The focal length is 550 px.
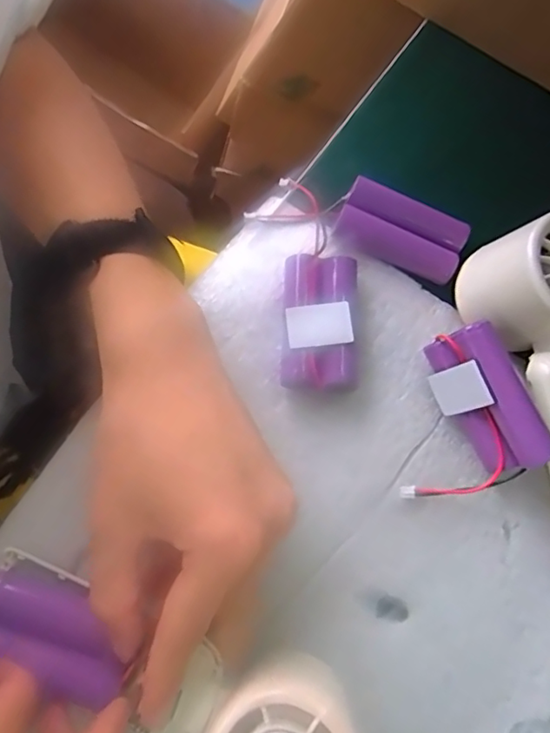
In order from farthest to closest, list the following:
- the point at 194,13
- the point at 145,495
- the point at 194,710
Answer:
the point at 194,13 → the point at 194,710 → the point at 145,495

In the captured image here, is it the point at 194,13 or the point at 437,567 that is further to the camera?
the point at 194,13

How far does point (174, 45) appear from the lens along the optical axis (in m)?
0.859

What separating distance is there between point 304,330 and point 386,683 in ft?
0.529

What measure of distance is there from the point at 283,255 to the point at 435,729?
0.229 meters

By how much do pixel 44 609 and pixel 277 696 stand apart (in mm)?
99

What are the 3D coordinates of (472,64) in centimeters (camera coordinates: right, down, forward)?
(12.3, -19.0, 34.3)

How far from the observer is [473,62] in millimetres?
340

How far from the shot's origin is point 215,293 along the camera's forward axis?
0.937 ft

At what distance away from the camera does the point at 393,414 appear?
0.274 metres

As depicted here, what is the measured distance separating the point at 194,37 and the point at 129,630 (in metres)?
0.881

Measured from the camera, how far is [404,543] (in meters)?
0.262

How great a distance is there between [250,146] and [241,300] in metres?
0.429

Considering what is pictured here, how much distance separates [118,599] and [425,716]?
0.147 metres

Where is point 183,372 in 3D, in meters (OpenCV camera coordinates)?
(-0.036, 0.002, 0.217)

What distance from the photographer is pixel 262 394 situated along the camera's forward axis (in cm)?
27.3

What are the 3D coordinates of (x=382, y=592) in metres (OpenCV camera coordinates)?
(0.049, 0.103, 0.260)

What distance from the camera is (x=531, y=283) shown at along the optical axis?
23.8 cm

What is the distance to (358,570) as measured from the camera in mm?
260

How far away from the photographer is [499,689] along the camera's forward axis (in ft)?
0.836

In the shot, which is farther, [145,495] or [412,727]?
[412,727]

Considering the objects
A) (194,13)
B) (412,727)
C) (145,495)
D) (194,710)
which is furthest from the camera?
(194,13)
